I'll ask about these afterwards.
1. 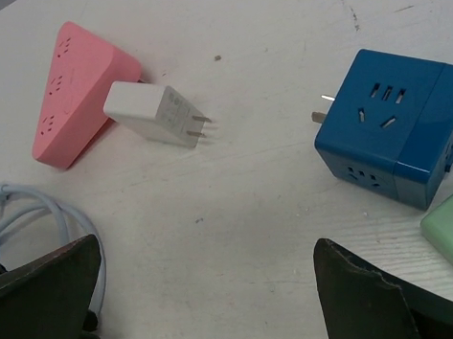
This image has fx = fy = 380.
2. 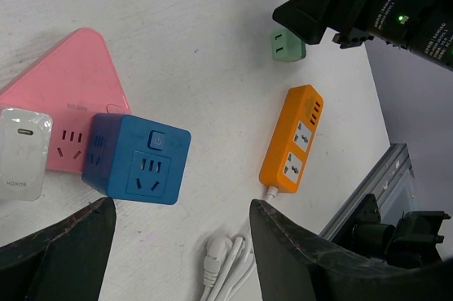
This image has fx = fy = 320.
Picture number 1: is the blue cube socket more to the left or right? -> right
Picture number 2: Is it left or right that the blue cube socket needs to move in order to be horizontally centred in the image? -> right
